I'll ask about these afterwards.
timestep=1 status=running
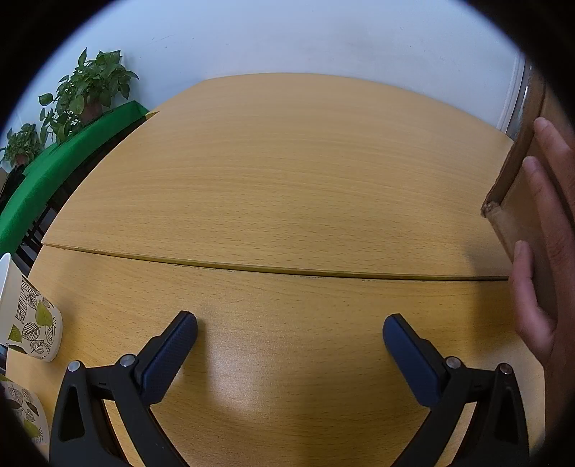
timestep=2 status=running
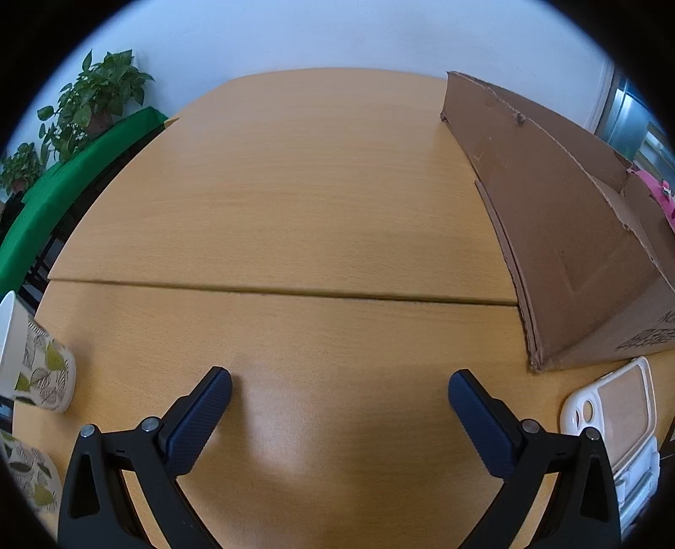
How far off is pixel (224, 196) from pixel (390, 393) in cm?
17.7
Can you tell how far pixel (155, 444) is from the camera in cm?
5.2
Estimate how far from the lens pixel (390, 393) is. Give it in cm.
10.5
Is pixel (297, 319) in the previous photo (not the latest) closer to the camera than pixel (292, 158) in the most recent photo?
Yes.
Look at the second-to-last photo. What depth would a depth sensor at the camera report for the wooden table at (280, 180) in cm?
17.7
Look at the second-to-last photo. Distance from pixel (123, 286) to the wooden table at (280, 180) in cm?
14.7
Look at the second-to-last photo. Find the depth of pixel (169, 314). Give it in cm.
11.0
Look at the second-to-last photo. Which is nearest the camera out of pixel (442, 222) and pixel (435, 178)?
pixel (442, 222)
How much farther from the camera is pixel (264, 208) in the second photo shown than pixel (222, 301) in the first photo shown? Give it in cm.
5.0
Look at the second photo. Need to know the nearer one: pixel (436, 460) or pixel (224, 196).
pixel (436, 460)
